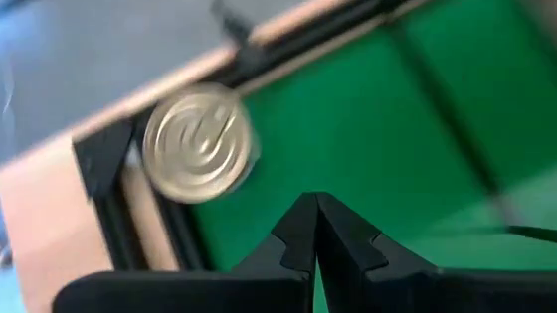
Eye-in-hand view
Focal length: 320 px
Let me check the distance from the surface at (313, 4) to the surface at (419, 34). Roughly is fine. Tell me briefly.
That's roughly 9 centimetres.
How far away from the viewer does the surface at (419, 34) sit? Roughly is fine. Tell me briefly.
It's 26 centimetres away.
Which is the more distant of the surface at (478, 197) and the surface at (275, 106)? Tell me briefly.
Probably the surface at (275, 106).
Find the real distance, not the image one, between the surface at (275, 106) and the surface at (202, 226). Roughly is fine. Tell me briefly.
That's roughly 12 centimetres.
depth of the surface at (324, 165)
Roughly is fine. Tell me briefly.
26 centimetres from the camera.
